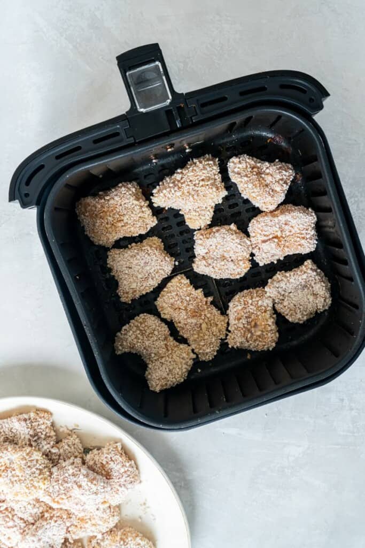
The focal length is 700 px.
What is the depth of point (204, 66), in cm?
66.0
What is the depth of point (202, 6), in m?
0.660
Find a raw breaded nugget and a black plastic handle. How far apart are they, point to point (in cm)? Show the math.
Raw breaded nugget: pixel (193, 316), depth ≈ 64.6 cm
Black plastic handle: pixel (146, 78), depth ≈ 52.4 cm
Offset in the image plane ≈ 18.7 cm
Depth offset = 64.6 - 52.4 = 12.2 cm
Total distance = √(offset in the image plane² + depth offset²) = √(18.7² + 12.2²) = 22.3 cm
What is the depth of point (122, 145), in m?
0.538
